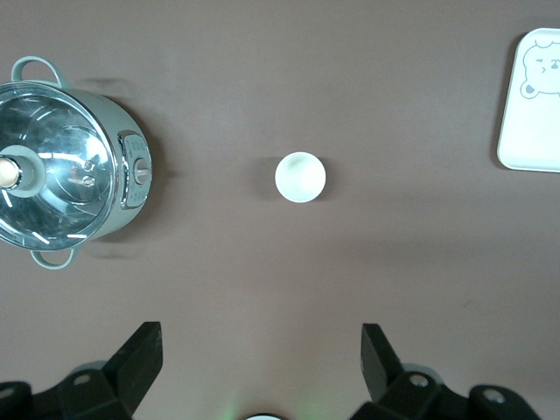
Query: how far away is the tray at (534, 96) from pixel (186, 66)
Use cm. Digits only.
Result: 58.0
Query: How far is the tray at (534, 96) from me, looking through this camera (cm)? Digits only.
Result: 55.4
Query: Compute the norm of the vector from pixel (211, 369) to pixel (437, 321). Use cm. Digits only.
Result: 45.5
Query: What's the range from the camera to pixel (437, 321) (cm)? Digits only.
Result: 64.1
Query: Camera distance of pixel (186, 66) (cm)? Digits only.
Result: 57.3
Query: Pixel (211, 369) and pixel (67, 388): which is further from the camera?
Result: pixel (211, 369)
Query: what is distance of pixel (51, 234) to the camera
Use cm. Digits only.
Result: 52.8
